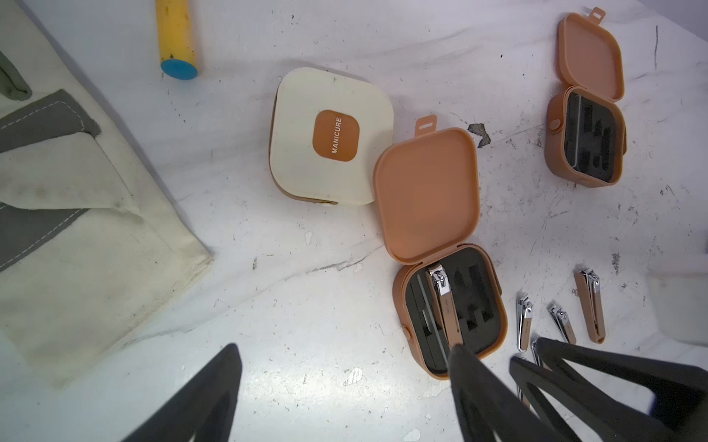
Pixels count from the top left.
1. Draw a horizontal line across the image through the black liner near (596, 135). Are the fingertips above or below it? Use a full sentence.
The fingertips appear below the black liner near (596, 135) in the image.
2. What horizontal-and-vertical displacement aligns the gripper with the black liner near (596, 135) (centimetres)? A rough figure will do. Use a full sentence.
To aim the arm at the black liner near (596, 135), jog it 32 centimetres to the right and 3 centimetres up.
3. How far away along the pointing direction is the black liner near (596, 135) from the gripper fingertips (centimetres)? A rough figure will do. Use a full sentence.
The forward offset of the black liner near (596, 135) from the gripper's fingertips along the gripper's pointing direction is 27 centimetres.
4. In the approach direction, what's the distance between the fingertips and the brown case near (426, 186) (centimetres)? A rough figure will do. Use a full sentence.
The axial distance from the jaws to the brown case near (426, 186) is 16 centimetres.
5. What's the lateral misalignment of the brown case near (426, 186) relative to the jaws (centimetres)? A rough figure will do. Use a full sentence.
The off-center distance of the brown case near (426, 186) from the gripper centerline is 7 centimetres to the right.
